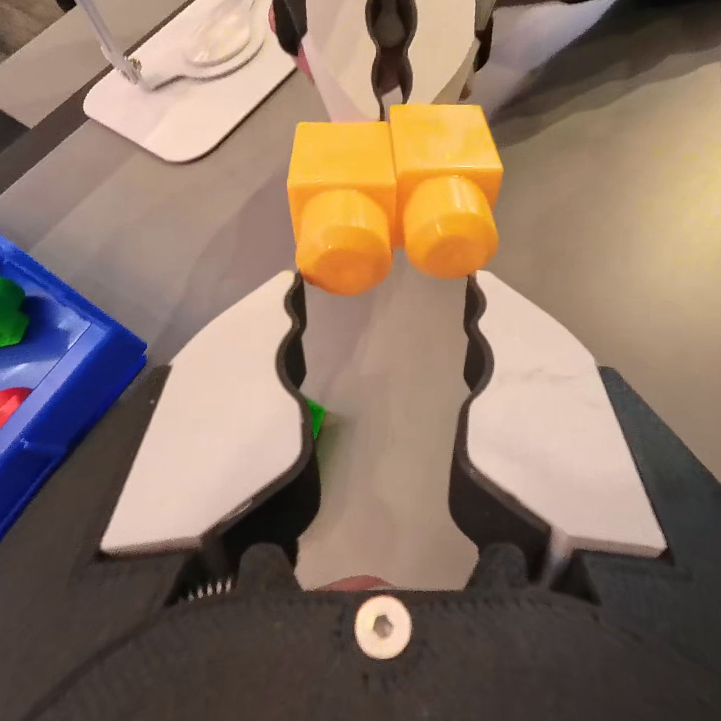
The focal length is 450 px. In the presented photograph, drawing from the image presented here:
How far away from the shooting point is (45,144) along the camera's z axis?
38.5 centimetres

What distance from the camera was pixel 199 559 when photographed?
6.6 cm

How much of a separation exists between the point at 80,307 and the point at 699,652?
237 mm

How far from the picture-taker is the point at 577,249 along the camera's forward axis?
0.232m

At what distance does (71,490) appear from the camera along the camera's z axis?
7.3 cm

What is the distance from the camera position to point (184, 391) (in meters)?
0.088

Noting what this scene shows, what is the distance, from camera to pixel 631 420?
0.077m

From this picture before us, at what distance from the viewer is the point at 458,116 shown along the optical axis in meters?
0.136

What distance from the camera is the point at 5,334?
0.290 meters

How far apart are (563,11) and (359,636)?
0.406 metres

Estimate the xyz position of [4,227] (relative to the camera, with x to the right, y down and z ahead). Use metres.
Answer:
(-0.270, -0.107, 0.356)

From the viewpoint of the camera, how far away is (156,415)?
0.084 m

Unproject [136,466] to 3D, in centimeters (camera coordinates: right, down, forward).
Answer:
(-3.4, 1.5, 7.5)

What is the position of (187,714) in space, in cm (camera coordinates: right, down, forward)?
(-1.6, 3.3, 4.8)
